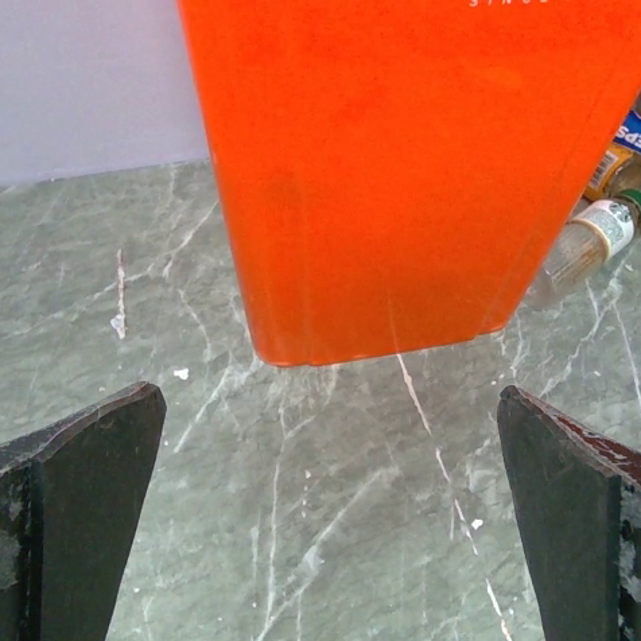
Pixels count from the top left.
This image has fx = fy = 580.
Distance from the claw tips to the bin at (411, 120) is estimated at 7.7 inches.
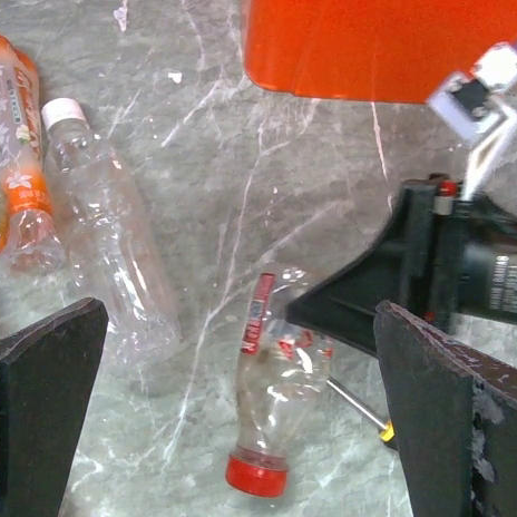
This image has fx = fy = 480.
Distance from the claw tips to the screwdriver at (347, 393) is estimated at 9.7 inches.
